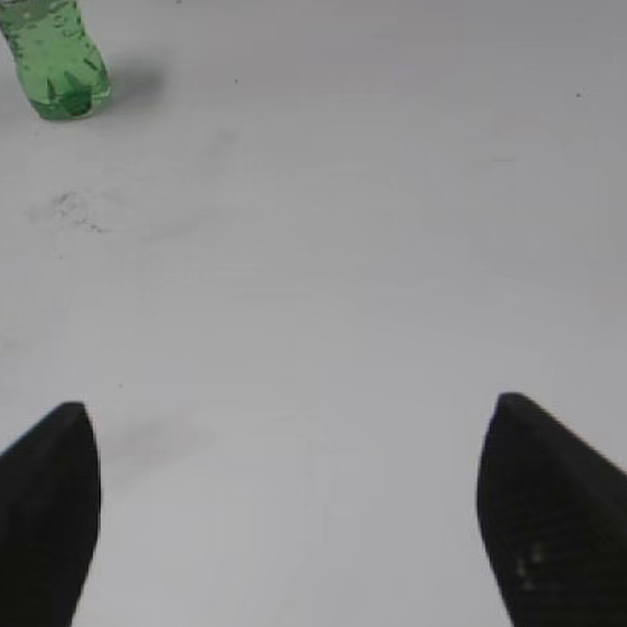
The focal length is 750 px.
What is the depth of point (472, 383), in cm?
37.9
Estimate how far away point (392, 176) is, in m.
0.475
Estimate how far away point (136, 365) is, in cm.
40.5
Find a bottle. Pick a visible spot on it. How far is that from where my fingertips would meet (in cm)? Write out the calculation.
Where the fingertips would meet: at (292, 461), depth: about 12.1 cm
Bottle: at (32, 3), depth: about 47.2 cm
Ahead = object depth - fingertip depth = 47.2 - 12.1 = 35.1 cm
Right of the fingertips: about -16.6 cm
Down from the fingertips: about -21.4 cm
Straight-line distance = sqrt(ahead^2 + right^2 + down^2) = sqrt(35.1^2 + (-16.6)^2 + (-21.4)^2) = 44.3 cm
